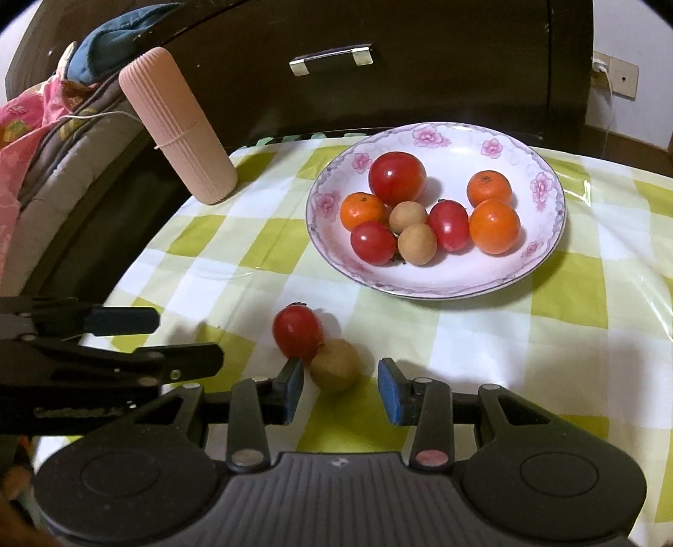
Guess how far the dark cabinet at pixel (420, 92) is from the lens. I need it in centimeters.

Approximately 28.1 cm.

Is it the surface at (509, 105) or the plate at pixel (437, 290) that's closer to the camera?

The plate at pixel (437, 290) is closer.

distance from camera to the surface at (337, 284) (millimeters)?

Somewhere near 219 mm.

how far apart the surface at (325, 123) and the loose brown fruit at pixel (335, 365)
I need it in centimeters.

They're about 31.6 cm apart.

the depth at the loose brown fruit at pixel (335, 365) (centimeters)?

I'd say 16.1 cm.

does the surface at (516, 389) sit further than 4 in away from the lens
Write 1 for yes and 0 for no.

1

